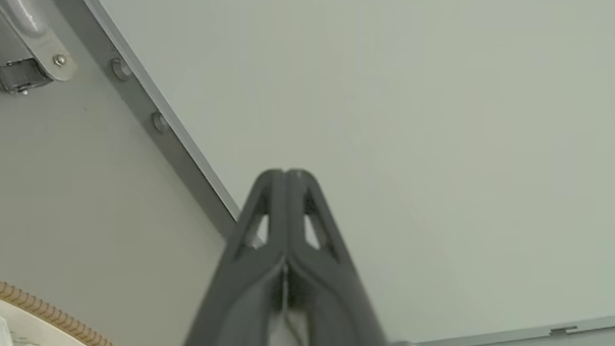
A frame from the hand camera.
measured depth of the surface at x=401, y=181 ... 28in
depth at the surface at x=485, y=21 ... 22in
Euclidean the surface at x=450, y=173–the surface at x=564, y=304 ... 12in
viewer distance to the surface at x=564, y=304 ... 31in
estimated depth of the surface at x=12, y=124 ... 22in
nearer of the surface at x=463, y=43 and the surface at x=450, y=173 ... the surface at x=463, y=43
estimated depth of the surface at x=304, y=67 ... 25in
